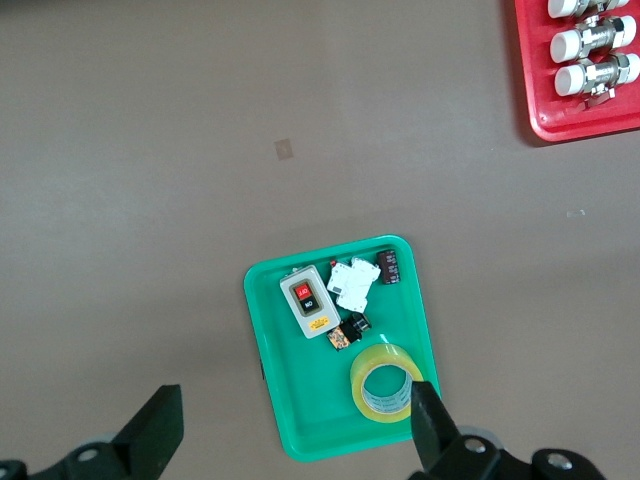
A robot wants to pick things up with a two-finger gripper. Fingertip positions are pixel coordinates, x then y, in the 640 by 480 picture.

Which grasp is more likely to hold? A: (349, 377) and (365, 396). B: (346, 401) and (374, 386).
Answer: B

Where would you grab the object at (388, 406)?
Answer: [[345, 391], [369, 382]]

